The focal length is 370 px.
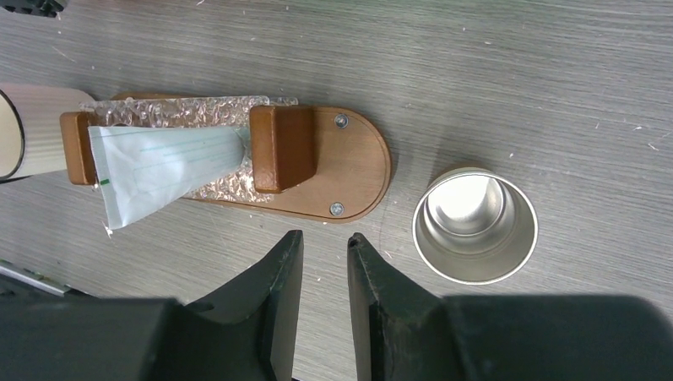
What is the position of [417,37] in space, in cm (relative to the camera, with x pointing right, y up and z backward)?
(6.7, 12.6, -30.3)

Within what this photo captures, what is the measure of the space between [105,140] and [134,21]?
270mm

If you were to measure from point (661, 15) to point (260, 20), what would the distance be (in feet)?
1.011

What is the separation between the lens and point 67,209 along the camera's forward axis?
44.9 cm

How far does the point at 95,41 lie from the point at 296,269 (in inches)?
16.17

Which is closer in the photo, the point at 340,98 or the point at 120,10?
the point at 340,98

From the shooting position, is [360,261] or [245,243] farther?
[245,243]

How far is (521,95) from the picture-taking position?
0.954 feet

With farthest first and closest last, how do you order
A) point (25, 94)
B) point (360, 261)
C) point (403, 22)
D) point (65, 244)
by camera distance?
point (65, 244)
point (25, 94)
point (403, 22)
point (360, 261)

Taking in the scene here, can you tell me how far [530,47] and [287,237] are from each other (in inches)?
10.17

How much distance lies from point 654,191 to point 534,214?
132mm

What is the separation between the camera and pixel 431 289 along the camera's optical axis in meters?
0.342

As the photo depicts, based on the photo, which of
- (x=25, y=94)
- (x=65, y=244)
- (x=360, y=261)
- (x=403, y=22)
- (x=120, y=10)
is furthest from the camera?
(x=65, y=244)

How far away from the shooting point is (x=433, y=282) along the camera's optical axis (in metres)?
0.340

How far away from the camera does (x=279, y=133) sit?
246 millimetres

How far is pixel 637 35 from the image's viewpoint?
0.864 feet

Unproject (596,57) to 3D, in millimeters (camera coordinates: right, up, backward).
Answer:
(193, 98, -273)

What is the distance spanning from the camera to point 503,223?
0.299 meters

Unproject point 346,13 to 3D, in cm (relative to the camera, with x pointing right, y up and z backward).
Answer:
(0.9, 15.2, -31.4)

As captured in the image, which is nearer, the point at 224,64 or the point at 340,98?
the point at 340,98

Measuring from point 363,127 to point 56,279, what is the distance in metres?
0.470

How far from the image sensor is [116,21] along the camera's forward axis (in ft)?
1.230

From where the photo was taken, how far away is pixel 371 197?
312mm
